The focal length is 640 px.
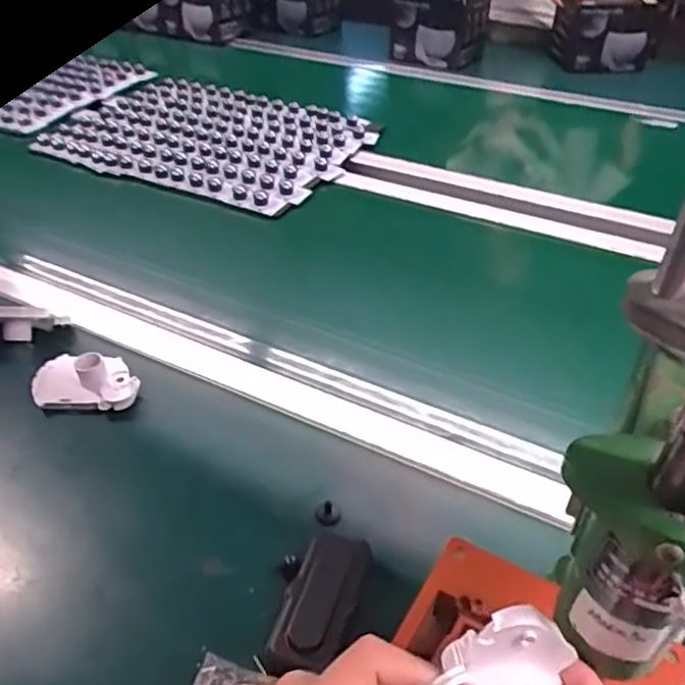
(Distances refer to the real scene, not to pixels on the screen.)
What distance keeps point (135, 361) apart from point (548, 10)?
129.5 centimetres

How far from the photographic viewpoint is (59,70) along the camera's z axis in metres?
1.154

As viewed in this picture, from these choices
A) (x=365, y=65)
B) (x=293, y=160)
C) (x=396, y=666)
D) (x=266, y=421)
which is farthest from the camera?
(x=365, y=65)

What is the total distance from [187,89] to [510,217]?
0.610 metres

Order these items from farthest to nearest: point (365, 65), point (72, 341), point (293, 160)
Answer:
1. point (365, 65)
2. point (293, 160)
3. point (72, 341)

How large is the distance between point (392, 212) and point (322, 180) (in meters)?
0.113

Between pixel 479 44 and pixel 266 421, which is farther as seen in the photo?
pixel 479 44

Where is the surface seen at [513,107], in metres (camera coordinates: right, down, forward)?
(0.383, -0.527, 1.439)

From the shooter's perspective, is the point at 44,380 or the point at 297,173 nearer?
the point at 44,380

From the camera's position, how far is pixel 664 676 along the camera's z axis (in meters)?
0.358

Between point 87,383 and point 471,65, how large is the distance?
1.052 meters

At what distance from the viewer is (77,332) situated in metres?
0.679

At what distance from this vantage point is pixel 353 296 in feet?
3.550

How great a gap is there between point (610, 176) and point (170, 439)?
138.9cm

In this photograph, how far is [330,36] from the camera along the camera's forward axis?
1.434 m

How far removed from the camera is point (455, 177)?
98.4cm

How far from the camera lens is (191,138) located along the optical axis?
98.2 cm

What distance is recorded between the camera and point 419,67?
1.237 meters

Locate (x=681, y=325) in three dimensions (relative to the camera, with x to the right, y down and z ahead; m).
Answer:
(0.089, -0.004, 0.169)

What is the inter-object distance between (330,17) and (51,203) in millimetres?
677

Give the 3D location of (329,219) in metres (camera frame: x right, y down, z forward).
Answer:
(-0.018, -0.176, 0.919)

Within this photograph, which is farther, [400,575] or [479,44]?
[479,44]

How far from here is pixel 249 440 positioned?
598 mm
